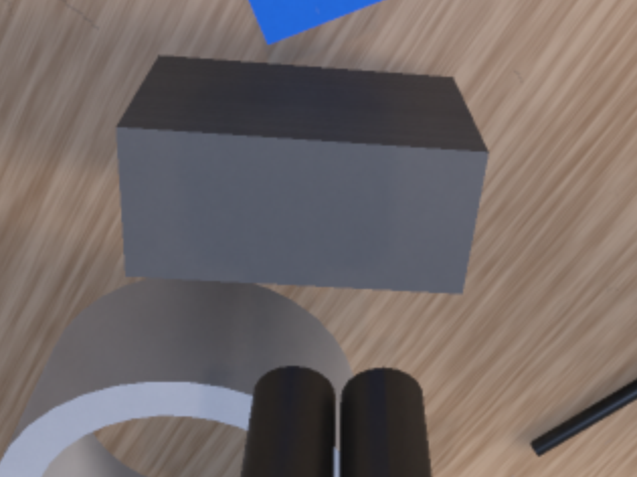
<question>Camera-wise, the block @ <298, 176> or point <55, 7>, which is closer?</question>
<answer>block @ <298, 176></answer>
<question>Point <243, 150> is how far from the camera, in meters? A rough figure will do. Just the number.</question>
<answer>0.16</answer>
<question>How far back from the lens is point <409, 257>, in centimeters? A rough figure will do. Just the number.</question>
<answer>17</answer>
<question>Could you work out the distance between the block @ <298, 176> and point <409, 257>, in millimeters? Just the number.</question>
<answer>30</answer>
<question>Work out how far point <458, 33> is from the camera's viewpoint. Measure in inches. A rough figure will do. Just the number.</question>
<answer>8</answer>
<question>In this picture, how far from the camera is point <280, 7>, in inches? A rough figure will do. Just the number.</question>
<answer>6</answer>
